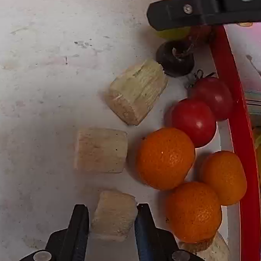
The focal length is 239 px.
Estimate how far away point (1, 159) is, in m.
0.130
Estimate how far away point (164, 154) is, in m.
0.121
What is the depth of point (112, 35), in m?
0.165
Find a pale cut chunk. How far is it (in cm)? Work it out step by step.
Location: (114, 214)
Endpoints: (105, 240), (122, 192)
Size in pixels = √((122 - 105)² + (240 - 192)²) = 51 px
True size ≈ 2.5 cm
Distance from the camera = focal length × true size / size in pixels = 239 × 2.5 / 51 = 11.7 cm
